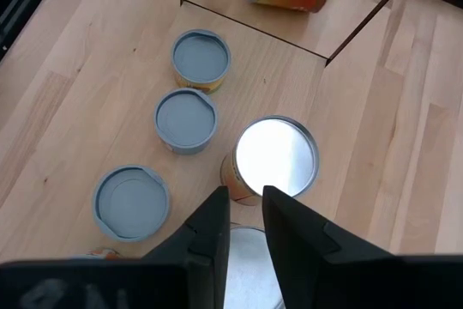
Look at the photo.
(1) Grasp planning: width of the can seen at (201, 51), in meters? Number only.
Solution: 0.062
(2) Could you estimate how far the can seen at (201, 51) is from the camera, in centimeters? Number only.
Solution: 30.4
